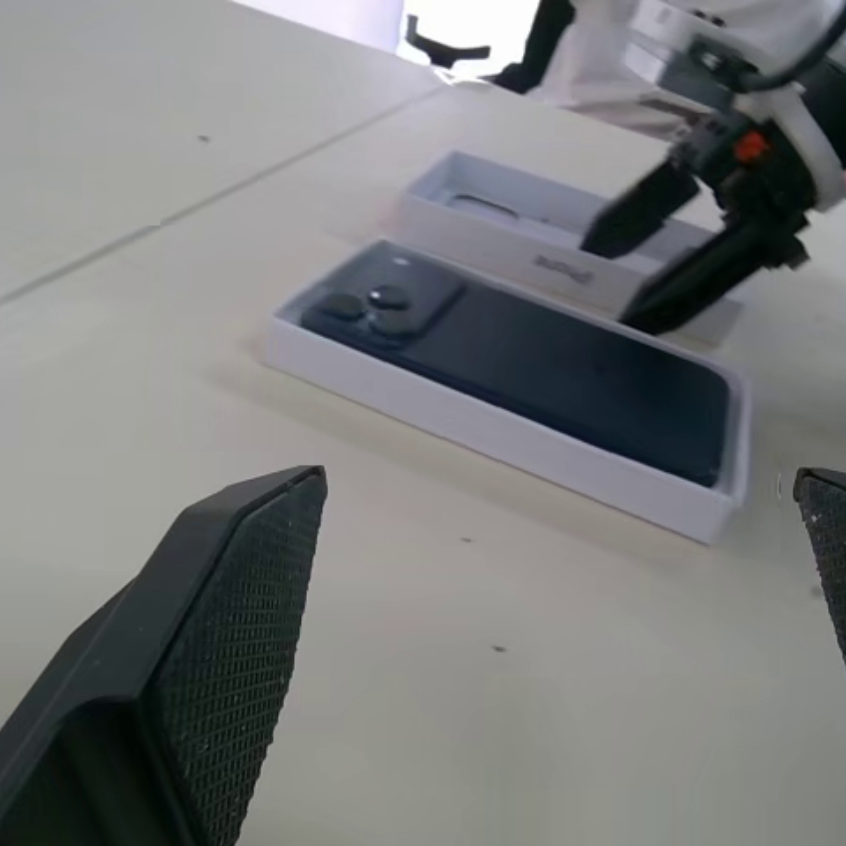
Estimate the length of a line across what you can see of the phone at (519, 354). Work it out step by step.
Real span ≈ 15.9 cm
Edges: (328, 279), (723, 435)
Apparent span = sqrt((723 - 328)^2 + (435 - 279)^2) = 425 px
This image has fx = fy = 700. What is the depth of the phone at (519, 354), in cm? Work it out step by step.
Distance = focal length * real span / apparent span = 700 * 15.9 / 425 = 26.2 cm
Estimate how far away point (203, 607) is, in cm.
6.5
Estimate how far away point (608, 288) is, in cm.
34.8
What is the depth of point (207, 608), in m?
0.065
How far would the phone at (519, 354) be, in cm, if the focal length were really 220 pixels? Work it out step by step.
Distance = focal length * real span / apparent span = 220 * 15.9 / 425 = 8.2 cm
